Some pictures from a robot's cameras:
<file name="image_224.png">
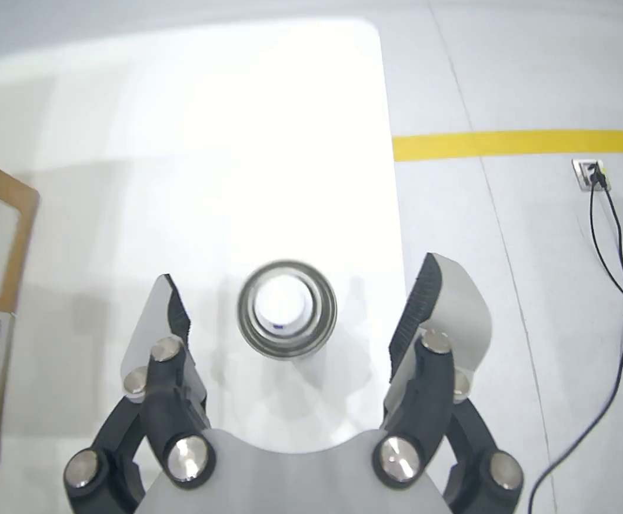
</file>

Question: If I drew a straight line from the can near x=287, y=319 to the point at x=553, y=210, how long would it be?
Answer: 1.050 m.

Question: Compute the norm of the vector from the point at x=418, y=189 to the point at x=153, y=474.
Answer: 0.882 m.

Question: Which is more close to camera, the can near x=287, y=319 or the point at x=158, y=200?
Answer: The can near x=287, y=319.

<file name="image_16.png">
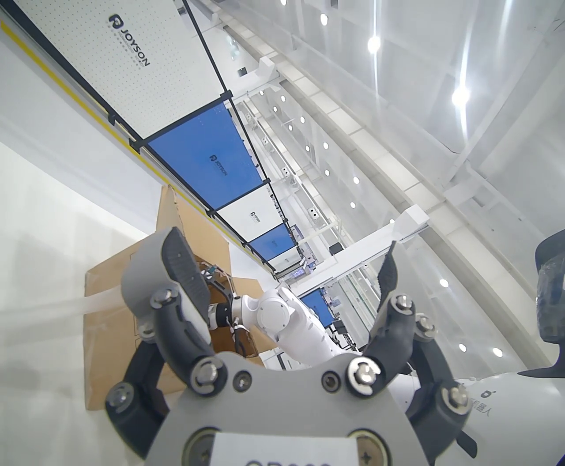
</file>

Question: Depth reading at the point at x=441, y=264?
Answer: 4.573 m.

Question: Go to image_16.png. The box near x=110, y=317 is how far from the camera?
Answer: 0.325 m.

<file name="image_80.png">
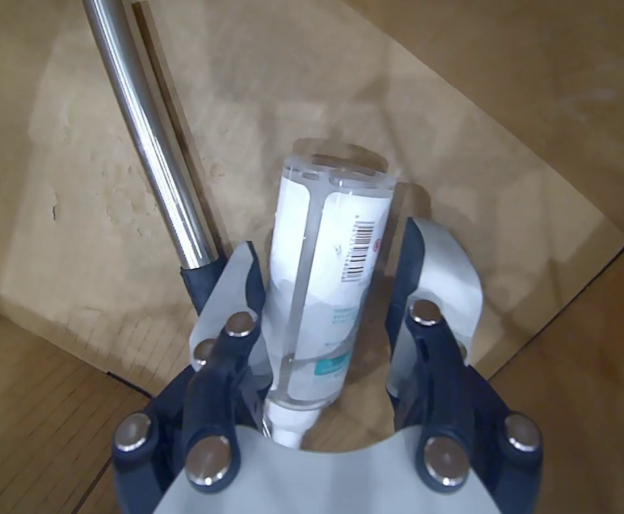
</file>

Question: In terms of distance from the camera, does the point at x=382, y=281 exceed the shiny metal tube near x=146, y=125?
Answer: Yep.

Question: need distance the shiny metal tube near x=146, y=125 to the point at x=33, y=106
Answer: 0.065 m.

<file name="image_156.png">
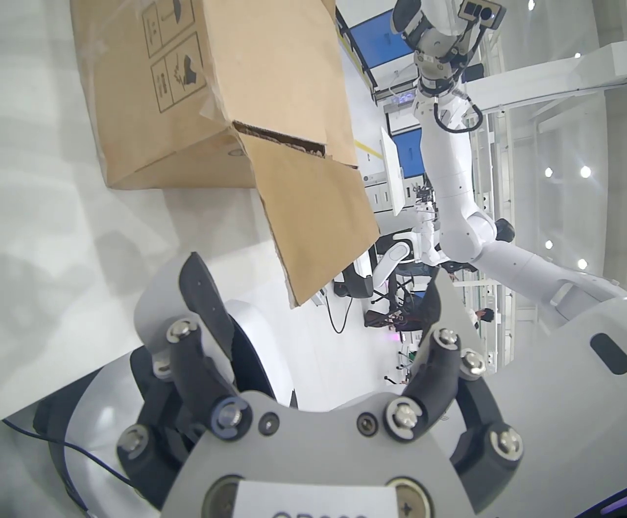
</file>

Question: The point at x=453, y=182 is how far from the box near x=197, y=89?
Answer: 0.508 m.

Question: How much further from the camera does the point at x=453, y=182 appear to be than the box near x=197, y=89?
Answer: 0.351 m.

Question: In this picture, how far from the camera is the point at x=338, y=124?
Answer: 0.328 m.

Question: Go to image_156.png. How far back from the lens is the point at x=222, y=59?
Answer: 0.139 m.

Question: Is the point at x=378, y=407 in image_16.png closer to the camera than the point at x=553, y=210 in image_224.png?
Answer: Yep.

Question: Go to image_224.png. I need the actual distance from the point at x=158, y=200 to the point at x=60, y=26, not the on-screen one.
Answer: 1.761 m.

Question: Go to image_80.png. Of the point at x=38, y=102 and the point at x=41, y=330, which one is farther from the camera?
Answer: The point at x=41, y=330.

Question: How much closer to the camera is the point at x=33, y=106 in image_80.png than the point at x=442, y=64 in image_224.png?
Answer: 0.880 m.

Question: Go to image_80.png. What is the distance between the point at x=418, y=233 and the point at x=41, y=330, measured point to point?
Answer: 0.209 m.

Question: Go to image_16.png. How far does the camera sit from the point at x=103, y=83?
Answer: 1.642 m.

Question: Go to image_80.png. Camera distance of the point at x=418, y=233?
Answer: 0.105 m.

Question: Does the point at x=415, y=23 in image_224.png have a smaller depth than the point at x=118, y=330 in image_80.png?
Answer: Nope.

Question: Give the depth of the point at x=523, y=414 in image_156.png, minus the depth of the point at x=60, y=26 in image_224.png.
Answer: -0.933 m.

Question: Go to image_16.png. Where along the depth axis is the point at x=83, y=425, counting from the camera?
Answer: 0.256 m.

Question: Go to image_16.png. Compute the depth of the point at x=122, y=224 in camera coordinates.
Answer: 0.534 m.

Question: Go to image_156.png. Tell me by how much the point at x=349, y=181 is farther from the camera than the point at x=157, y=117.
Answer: 0.172 m.

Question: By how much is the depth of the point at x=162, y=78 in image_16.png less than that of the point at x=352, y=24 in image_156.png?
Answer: 0.937 m.

